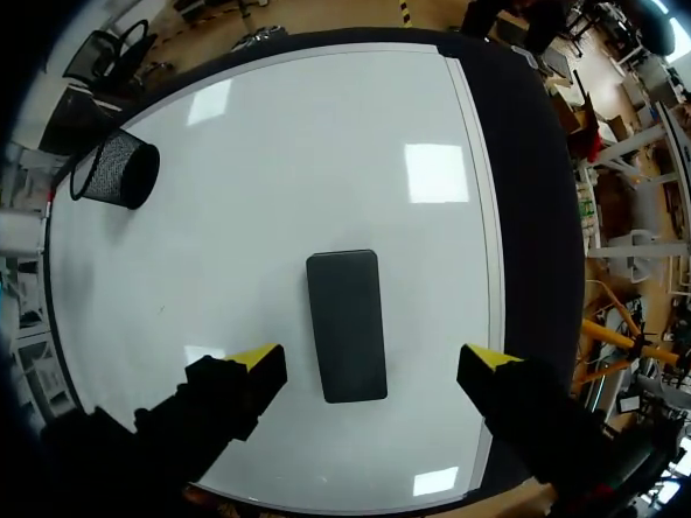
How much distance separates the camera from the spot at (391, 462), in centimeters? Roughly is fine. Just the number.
19
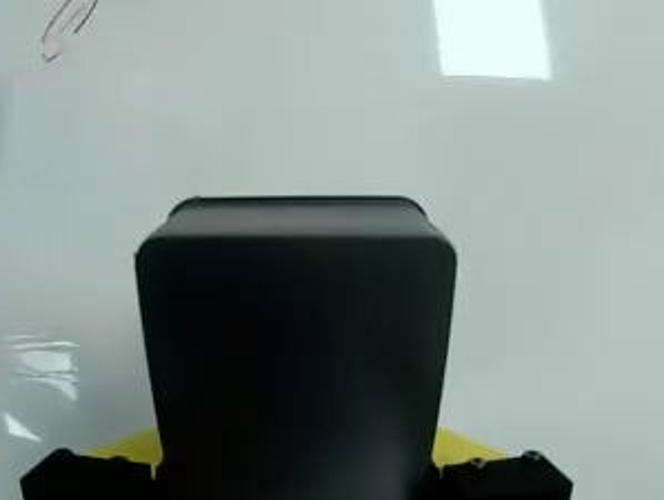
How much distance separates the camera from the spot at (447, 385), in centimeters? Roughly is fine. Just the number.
19
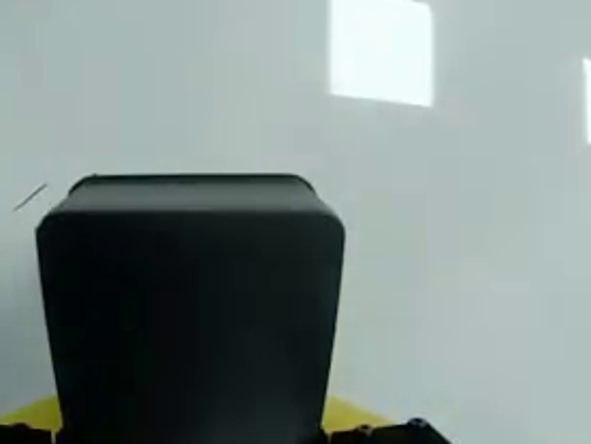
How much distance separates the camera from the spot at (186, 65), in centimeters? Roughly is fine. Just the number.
15
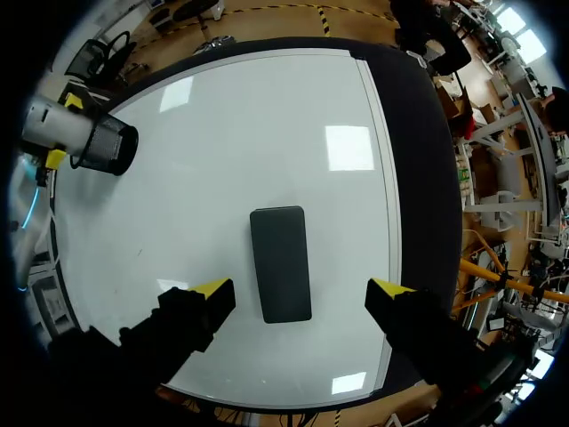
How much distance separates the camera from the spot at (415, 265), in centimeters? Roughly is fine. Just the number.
20
